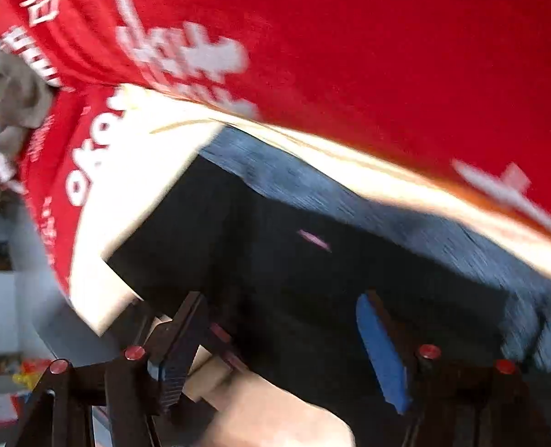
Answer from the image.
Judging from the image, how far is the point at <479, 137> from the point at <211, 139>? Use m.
roughly 0.284m

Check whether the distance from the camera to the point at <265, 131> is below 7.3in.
no

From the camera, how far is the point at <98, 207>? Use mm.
roughly 437mm

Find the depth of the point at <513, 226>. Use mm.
roughly 174mm

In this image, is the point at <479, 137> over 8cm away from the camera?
yes

